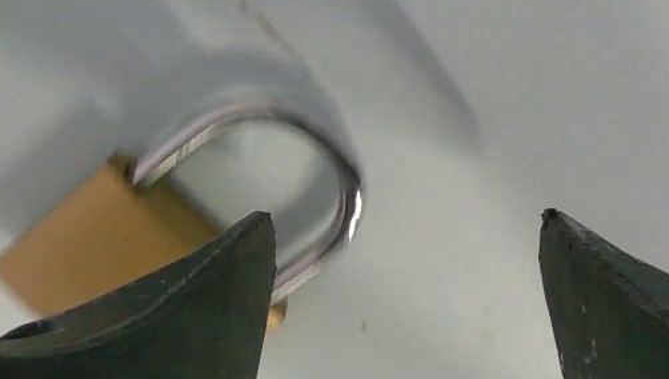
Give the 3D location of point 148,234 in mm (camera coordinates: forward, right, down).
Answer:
(160, -48, 12)

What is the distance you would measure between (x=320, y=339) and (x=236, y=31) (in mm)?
101

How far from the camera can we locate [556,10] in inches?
5.35

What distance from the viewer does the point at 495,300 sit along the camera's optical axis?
179mm

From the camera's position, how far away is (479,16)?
0.454 feet

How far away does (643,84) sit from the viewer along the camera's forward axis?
0.467 ft

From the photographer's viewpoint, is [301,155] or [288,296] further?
[288,296]

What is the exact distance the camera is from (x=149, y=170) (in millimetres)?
165

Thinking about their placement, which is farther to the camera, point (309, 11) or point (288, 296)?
point (288, 296)

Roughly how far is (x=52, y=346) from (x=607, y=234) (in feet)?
0.484

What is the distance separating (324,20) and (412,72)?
2.6 centimetres

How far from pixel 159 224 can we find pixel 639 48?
0.135 meters

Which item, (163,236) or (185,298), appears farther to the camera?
(163,236)

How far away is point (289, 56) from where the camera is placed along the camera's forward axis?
0.484 ft

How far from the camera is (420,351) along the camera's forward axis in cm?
19.0

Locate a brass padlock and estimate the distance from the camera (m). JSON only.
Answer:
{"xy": [87, 236], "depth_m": 0.161}

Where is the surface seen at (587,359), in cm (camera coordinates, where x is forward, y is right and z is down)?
(10.8, 4.9, 3.3)

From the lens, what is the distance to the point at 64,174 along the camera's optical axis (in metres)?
0.169
